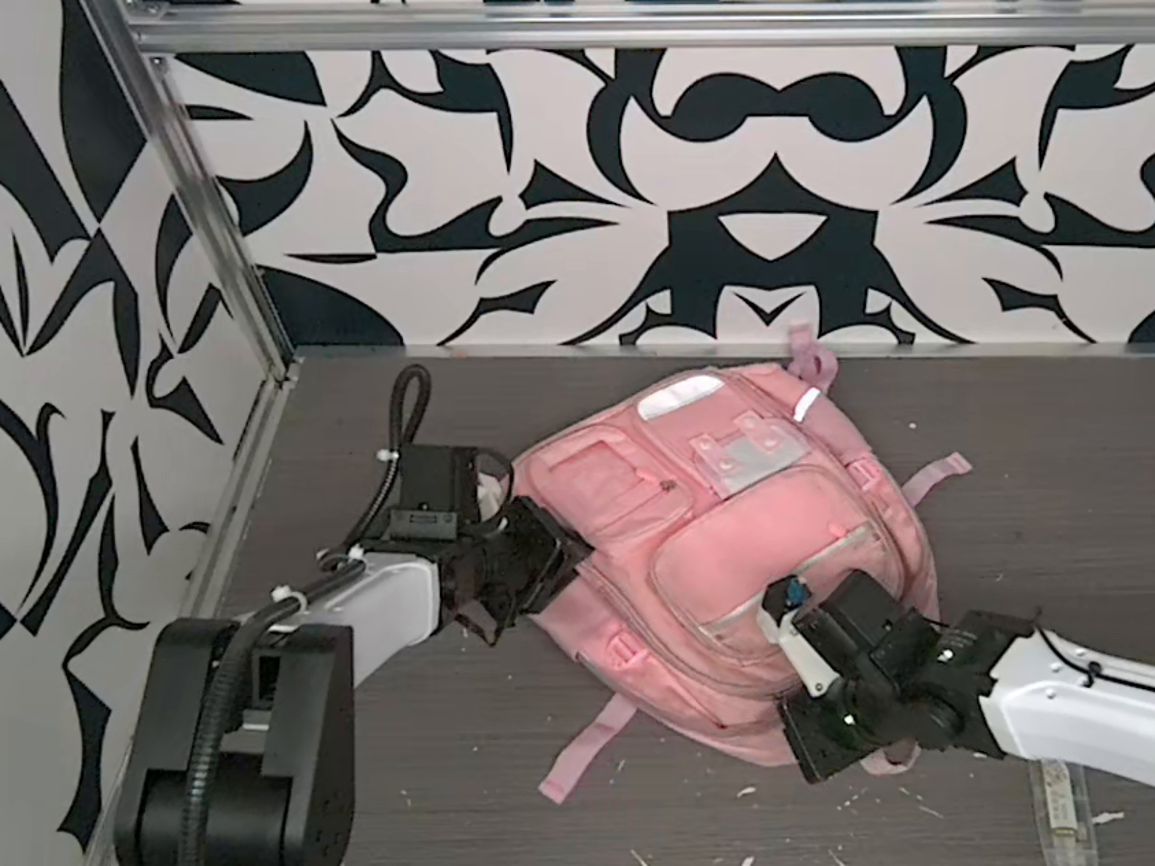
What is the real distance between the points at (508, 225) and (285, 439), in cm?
36.2
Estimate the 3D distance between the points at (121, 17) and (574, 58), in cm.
40.3
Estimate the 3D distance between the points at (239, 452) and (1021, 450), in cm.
90.8
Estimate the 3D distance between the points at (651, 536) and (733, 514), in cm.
8.2
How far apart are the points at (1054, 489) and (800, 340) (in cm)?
34.7
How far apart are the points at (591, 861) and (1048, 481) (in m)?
0.62
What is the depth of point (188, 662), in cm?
50.7
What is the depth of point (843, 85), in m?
1.03
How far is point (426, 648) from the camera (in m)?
0.70
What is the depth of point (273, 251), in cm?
116.6
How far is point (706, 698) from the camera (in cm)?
89.8
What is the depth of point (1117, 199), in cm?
113.8
